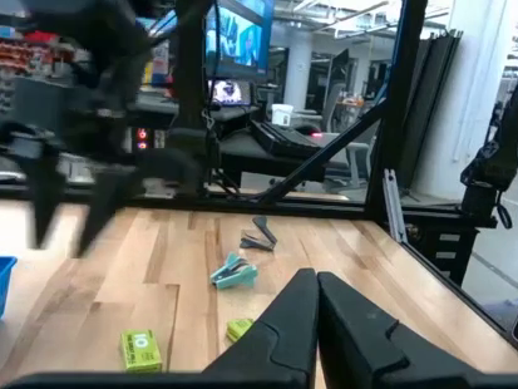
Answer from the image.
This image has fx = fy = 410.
Operator: As pictured, are the gripper fingers to the left or the right of the small yellow-green box seen at (138,340)?
Robot: right
Operator: To reach the small yellow-green box seen at (138,340), does the teal staple remover need to go left or right, judging by the image?
Robot: left
Operator: gripper needs to back off from the small yellow-green box seen at (138,340) — up or down in the frame?
Robot: up
